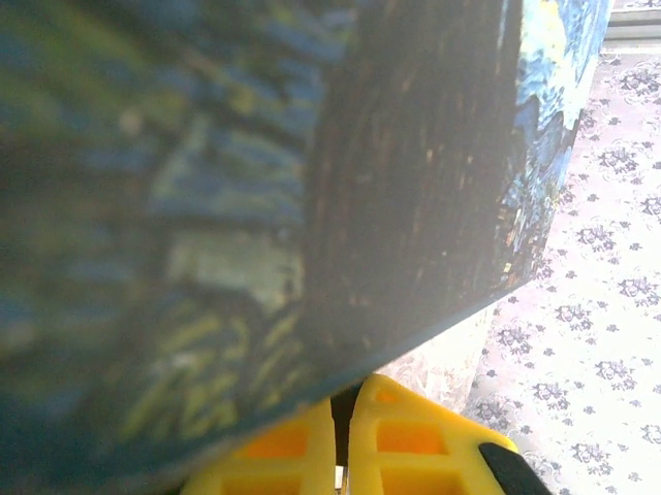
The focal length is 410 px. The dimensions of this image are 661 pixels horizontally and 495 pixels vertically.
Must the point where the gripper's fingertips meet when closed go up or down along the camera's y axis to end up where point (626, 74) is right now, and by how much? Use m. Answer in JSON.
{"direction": "up", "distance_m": 0.290}

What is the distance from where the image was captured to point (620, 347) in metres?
0.539

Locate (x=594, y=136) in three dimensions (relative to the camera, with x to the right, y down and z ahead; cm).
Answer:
(38.4, -16.6, 59.5)

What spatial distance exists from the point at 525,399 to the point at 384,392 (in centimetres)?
60.0

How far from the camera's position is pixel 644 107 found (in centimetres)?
56.9

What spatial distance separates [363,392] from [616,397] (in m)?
0.606

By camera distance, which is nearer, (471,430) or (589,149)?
(471,430)

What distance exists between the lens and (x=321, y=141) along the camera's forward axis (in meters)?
0.047

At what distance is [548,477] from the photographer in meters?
0.553

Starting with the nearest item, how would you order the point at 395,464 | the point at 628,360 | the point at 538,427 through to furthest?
the point at 395,464
the point at 628,360
the point at 538,427

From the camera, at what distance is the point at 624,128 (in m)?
0.577

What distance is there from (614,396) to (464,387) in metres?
0.211

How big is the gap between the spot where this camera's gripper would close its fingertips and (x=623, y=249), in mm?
610

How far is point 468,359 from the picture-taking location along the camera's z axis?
489mm

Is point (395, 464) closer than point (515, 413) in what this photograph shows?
Yes

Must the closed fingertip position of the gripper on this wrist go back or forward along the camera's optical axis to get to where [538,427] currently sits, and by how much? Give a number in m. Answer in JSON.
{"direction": "forward", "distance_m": 0.477}

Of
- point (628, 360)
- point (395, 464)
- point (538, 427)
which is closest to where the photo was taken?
point (395, 464)

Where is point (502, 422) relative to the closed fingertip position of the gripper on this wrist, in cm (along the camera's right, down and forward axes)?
(24.5, 22.2, 50.0)

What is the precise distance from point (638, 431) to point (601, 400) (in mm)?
50

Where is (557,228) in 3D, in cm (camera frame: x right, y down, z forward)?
(33.0, -2.9, 60.0)

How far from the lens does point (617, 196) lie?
22.38 inches

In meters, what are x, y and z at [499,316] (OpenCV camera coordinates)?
(0.251, 0.104, 0.619)

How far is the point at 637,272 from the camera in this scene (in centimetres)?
54.3

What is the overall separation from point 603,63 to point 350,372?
28.84 inches

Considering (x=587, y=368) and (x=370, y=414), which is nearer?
(x=370, y=414)

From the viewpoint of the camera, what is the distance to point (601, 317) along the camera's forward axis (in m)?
0.555

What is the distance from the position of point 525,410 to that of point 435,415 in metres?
0.607
